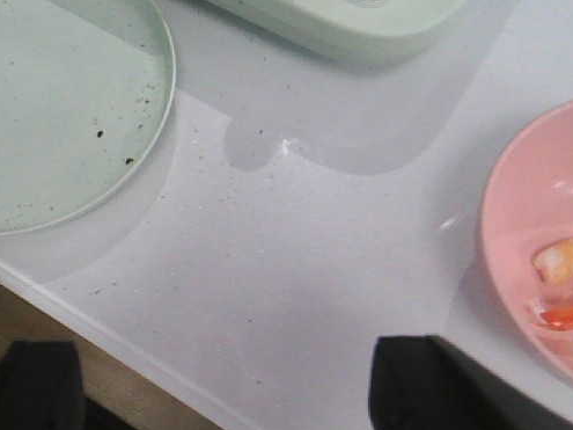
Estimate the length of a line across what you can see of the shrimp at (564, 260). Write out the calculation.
Actual size ≈ 1.7 cm
Edges: (556, 242), (571, 276)
Size in pixels = √((571 − 556)² + (276 − 242)²) = 37 px
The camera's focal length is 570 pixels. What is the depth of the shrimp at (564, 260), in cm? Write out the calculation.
Distance = focal length × actual size ÷ size in pixels = 570 × 1.7 ÷ 37 = 26.2 cm
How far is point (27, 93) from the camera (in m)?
0.339
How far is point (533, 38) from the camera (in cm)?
32.6
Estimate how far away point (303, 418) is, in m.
0.266
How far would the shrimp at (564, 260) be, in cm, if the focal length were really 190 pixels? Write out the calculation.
Distance = focal length × actual size ÷ size in pixels = 190 × 1.7 ÷ 37 = 8.7 cm
